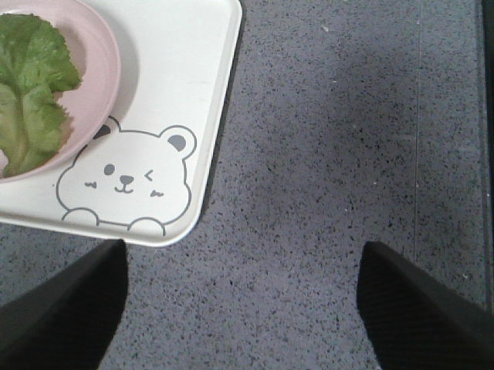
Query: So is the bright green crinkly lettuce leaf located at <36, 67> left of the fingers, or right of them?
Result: left
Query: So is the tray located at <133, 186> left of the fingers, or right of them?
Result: left
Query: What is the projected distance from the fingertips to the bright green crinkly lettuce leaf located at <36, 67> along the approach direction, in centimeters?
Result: ~25.4 cm
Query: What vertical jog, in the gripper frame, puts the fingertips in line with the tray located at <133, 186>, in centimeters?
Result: 5.6 cm down
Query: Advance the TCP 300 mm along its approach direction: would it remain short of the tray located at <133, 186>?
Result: no
